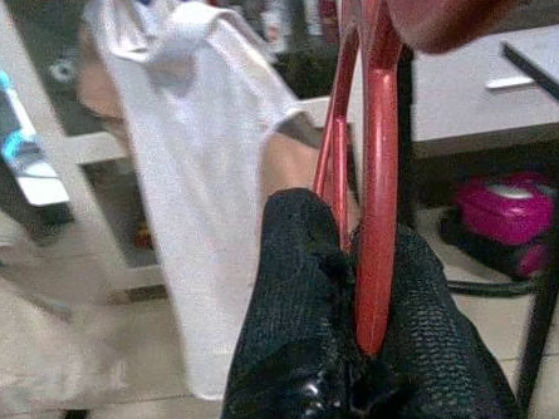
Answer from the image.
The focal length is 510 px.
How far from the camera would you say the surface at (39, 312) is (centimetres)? I'd estimate 59.1 centimetres.
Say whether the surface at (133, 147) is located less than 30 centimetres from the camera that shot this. no
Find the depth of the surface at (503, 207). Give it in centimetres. The camera is 110.4 centimetres from the surface at (503, 207).
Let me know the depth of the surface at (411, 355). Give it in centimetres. Looks like 6.0 centimetres.
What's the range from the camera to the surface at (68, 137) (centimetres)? I'd estimate 107.7 centimetres.
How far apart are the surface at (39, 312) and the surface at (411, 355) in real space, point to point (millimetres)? The distance is about 613 millimetres.
